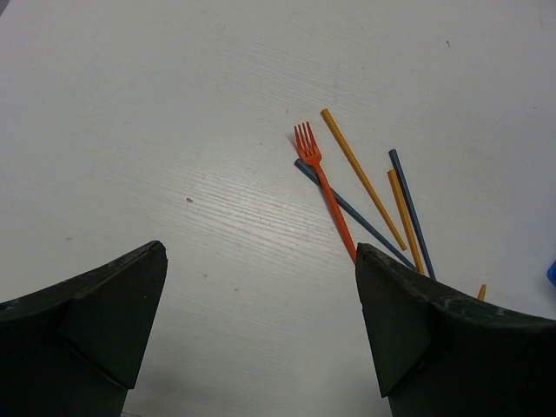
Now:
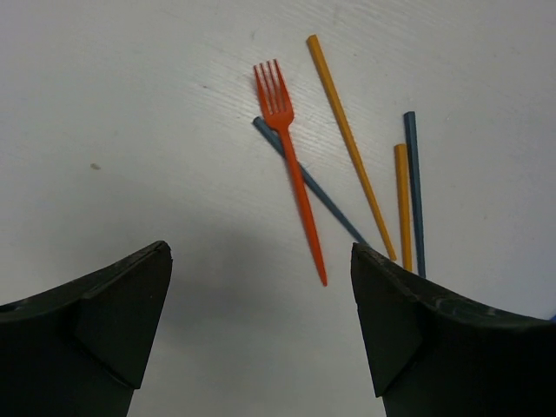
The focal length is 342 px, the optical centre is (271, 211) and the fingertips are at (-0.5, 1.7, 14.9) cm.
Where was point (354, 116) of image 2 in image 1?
[358, 156]
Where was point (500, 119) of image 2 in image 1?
[448, 151]
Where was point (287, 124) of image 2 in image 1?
[318, 161]
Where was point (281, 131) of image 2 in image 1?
[315, 166]
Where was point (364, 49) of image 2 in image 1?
[356, 115]
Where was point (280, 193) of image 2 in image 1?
[319, 209]
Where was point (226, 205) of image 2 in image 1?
[282, 220]
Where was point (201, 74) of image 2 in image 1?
[257, 136]
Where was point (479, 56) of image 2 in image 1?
[425, 116]
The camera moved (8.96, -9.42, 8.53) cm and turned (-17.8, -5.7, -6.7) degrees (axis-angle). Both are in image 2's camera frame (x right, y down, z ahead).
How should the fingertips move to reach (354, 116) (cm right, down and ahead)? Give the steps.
In image 1: (358, 156)
Lens distortion: small
Without the rotation = (358, 156) rotated by (17.8, 5.7, 6.7) degrees = (420, 48)
Shift in y = 48 − 116 = -68 px
Pixels from centre = 48 − 211 = -163 px
Depth = (focal length × move down − pixels from centre × move ahead) ÷ shift = (342 × (-9.42) − (-163) × 8.53) ÷ (-68) = (-3221.64 − (-1390.39)) ÷ (-68) = -1831.25 ÷ (-68) = 26.9 cm
Right of the camera = (x − centre x) × depth ÷ focal length = (354 − 271) × 26.9 ÷ 342 = 6.5 cm
Down from the camera = (y − centre y) × depth ÷ focal length = (116 − 211) × 26.9 ÷ 342 = -7.5 cm
From the fingertips = (right, down, depth) − fingertips = (6.5, -7.5, 26.9) − (-0.5, 1.7, 14.9) = (7.0, -9.2, 12.0) cm
Between the fingers? no
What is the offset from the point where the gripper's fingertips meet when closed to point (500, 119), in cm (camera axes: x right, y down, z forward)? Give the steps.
In image 1: (448, 151)
Lens distortion: small
Without the rotation = (448, 151) rotated by (17.8, 5.7, 6.7) degrees = (530, 51)
Shift in y = 51 − 119 = -68 px
Pixels from centre = 51 − 211 = -160 px
Depth = (focal length × move down − pixels from centre × move ahead) ÷ shift = (342 × (-9.42) − (-160) × 8.53) ÷ (-68) = (-3221.64 − (-1364.8)) ÷ (-68) = -1856.84 ÷ (-68) = 27.3 cm
Right of the camera ≈ 18.5 cm
Down from the camera ≈ -7.5 cm
From the fingertips = (right, down, depth) − fingertips = (18.5, -7.5, 27.3) − (-0.5, 1.7, 14.9) = (19.0, -9.2, 12.4) cm
Between the fingers? no
